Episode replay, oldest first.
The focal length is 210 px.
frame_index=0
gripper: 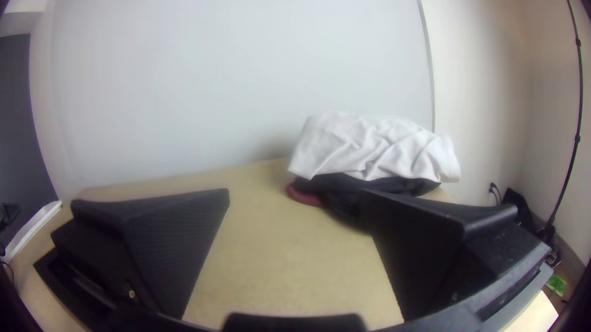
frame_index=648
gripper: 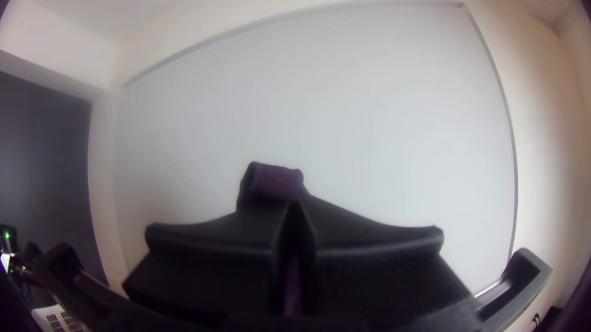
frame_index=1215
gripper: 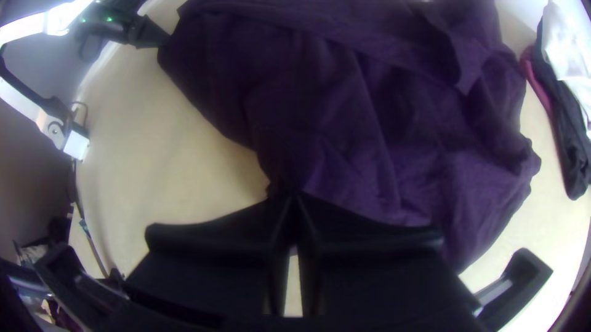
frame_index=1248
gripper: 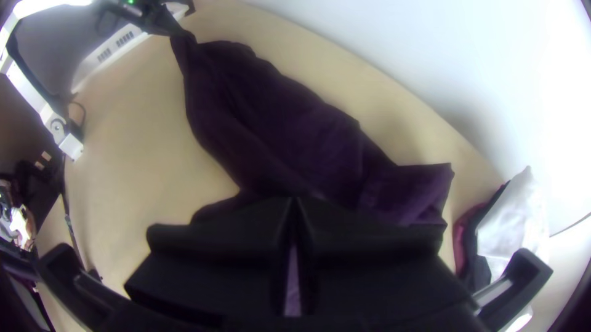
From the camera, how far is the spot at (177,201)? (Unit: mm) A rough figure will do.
279
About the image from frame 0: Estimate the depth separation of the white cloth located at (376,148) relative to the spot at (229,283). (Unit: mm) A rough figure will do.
115
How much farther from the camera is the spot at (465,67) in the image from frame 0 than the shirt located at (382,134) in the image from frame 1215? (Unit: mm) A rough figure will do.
501
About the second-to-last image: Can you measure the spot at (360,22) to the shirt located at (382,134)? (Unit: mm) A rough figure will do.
134
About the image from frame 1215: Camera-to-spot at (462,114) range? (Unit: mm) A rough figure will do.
131
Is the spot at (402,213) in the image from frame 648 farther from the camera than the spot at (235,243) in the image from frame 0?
yes
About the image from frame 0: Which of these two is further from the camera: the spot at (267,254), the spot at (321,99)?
spot at (321,99)
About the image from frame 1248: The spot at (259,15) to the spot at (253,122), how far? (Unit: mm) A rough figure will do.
441
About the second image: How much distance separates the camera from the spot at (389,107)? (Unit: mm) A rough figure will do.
570
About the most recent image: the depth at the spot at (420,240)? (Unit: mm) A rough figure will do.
37
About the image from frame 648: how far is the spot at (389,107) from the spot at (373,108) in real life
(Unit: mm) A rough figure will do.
49
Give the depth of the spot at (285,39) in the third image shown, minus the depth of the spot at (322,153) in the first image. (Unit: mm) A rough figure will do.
-164
